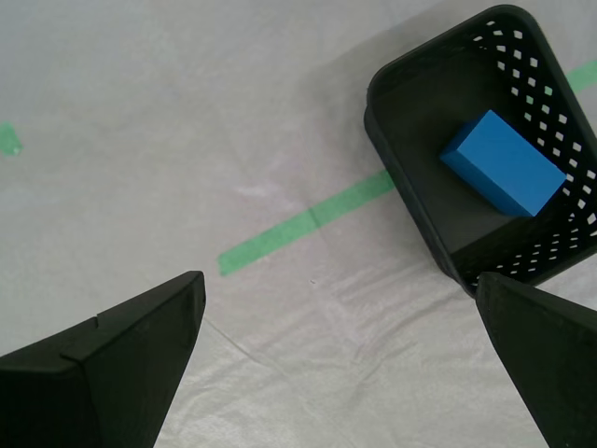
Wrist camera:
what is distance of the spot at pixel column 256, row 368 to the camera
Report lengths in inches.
12.7

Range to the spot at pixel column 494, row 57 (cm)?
30.1

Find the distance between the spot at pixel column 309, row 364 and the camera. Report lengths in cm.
32.4

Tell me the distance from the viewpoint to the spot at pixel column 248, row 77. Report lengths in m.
0.310

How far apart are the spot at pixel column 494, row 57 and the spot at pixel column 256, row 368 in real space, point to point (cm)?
33.6

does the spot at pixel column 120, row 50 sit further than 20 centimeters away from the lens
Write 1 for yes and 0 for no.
1

